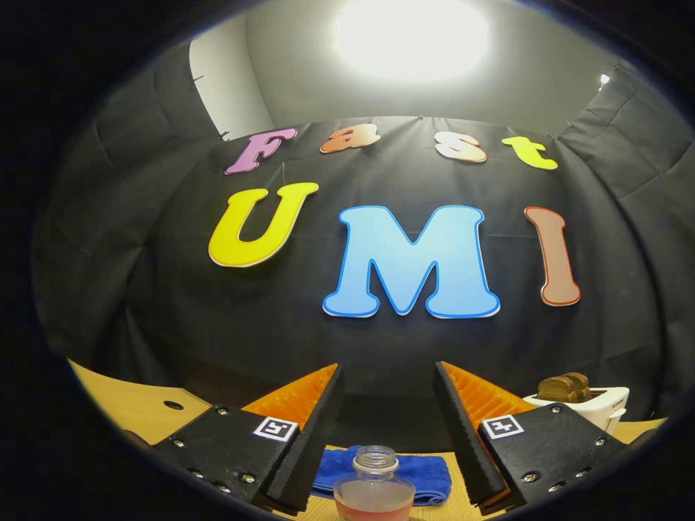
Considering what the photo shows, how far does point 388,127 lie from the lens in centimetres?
80.0

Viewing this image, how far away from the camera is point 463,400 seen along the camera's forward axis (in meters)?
0.087

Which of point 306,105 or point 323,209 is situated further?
point 306,105

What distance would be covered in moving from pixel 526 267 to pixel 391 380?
0.400 meters

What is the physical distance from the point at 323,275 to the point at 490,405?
44.7cm

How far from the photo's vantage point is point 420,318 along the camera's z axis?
1.355 feet

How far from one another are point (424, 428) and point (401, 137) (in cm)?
99.5

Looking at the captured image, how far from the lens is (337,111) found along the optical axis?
2130mm

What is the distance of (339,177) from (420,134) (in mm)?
398

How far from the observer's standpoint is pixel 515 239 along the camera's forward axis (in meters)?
0.438

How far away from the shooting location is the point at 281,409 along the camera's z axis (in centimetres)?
9.1

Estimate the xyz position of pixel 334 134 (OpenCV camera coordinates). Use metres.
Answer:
(-0.082, -0.603, 0.849)

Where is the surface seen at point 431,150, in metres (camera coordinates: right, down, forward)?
(0.266, -0.427, 0.663)

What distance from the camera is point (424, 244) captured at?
0.481 metres

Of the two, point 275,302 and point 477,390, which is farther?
point 275,302

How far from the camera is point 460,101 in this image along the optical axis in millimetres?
1590

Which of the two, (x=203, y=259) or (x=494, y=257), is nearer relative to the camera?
(x=494, y=257)

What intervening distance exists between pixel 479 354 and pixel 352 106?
273.2 centimetres

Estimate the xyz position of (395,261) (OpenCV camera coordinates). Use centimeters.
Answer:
(10.0, 0.3, 47.6)

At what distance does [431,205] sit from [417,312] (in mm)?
306

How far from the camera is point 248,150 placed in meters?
0.917

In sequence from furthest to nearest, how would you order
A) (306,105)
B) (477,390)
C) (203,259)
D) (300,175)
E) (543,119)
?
(306,105), (543,119), (300,175), (203,259), (477,390)

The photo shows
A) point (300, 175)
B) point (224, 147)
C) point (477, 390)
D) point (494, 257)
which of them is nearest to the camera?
point (477, 390)
